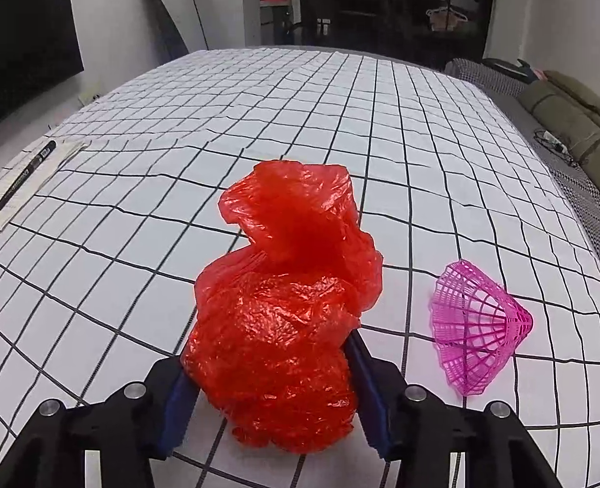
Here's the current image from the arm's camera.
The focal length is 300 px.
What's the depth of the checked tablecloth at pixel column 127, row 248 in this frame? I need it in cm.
18.8 centimetres

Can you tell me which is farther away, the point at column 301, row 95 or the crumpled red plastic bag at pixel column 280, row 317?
the point at column 301, row 95

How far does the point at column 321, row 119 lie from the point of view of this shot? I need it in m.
0.344 metres

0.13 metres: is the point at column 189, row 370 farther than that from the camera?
no

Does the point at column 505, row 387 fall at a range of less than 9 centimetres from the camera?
no

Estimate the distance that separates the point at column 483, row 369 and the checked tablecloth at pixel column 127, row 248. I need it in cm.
24.0 centimetres

